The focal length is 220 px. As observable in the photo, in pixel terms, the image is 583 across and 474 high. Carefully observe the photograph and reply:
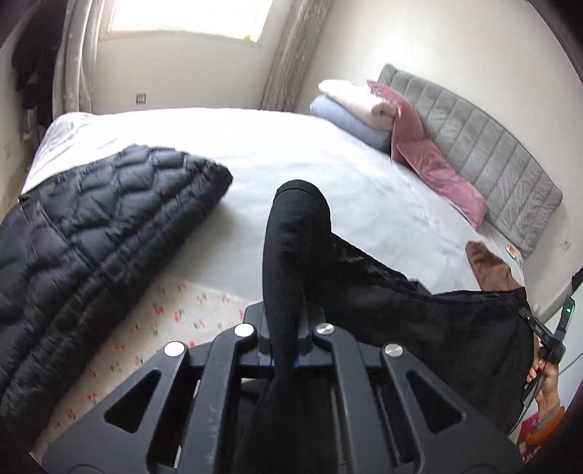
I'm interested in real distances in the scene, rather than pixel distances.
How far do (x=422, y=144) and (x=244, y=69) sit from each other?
5.429ft

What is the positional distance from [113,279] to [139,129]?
625mm

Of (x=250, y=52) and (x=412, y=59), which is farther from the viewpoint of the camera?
(x=250, y=52)

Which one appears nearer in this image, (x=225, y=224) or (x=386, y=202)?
(x=225, y=224)

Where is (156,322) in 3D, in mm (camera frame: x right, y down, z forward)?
(-152, 109, 222)

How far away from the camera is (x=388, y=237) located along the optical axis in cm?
51.0

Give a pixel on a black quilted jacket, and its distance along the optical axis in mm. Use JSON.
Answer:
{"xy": [91, 233], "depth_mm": 202}

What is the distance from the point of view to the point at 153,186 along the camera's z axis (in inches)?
11.79

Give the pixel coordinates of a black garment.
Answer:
(419, 314)

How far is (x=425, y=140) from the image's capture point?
1183 millimetres

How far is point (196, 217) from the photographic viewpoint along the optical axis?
32.8 centimetres

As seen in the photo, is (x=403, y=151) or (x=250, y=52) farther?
(x=250, y=52)

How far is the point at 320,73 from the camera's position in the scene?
6.170 ft

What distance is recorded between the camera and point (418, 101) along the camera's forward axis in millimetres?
1260

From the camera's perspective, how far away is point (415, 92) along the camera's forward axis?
1.25 meters

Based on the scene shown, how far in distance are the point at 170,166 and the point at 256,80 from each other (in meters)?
2.01

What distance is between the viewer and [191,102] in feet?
5.27

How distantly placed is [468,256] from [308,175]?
2.049 feet

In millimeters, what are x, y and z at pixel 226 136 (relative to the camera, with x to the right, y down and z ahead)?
(-193, -320, 687)
